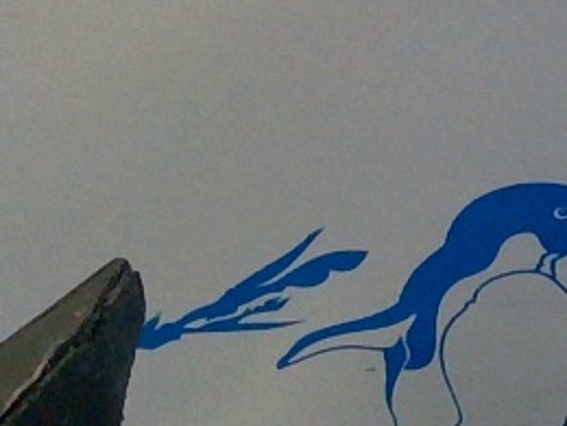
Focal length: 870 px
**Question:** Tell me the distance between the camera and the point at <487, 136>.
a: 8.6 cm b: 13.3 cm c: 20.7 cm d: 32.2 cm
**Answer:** c

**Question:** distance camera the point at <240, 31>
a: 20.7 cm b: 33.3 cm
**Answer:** a

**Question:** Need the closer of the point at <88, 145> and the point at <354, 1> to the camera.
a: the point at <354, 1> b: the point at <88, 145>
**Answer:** a

